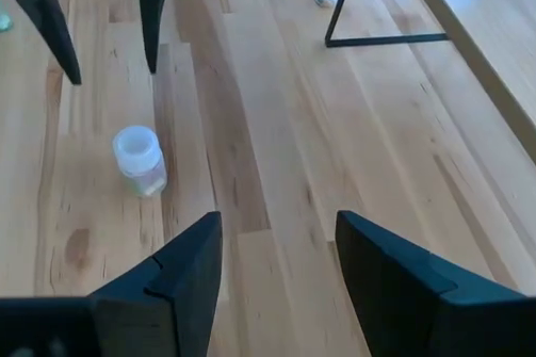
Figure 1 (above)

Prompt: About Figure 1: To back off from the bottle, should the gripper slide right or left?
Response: right

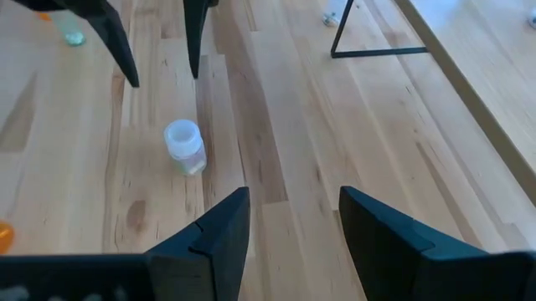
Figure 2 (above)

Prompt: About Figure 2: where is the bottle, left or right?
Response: left

